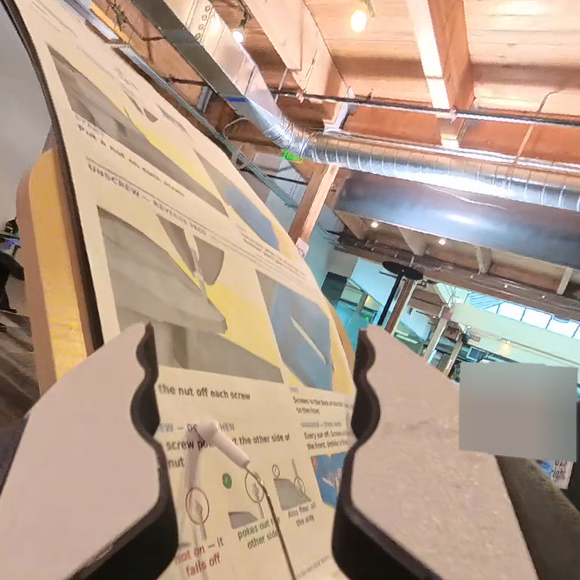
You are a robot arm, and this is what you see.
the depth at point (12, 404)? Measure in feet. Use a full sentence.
Relative to the camera, point (12, 404) sits at a depth of 7.7 ft.
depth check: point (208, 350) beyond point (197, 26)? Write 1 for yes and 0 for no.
0
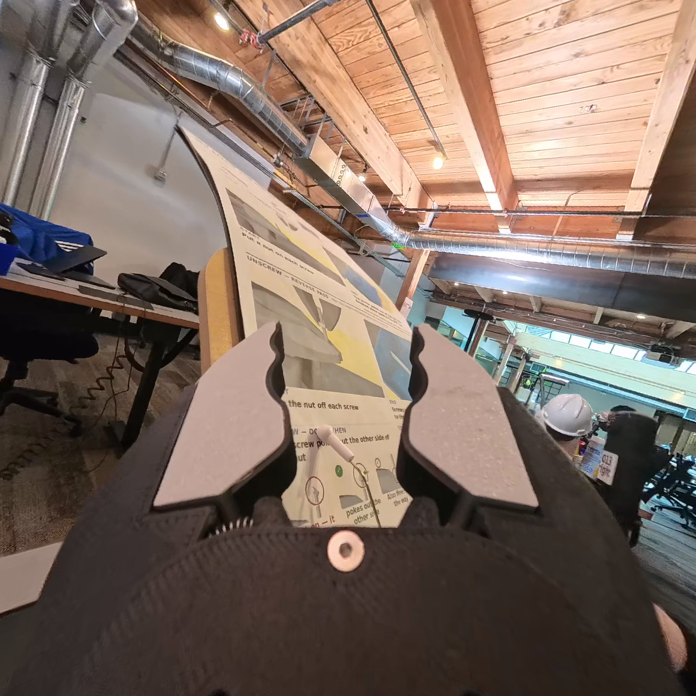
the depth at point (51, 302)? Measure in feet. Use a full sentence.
Relative to the camera, point (51, 302) sits at a depth of 3.7 ft.
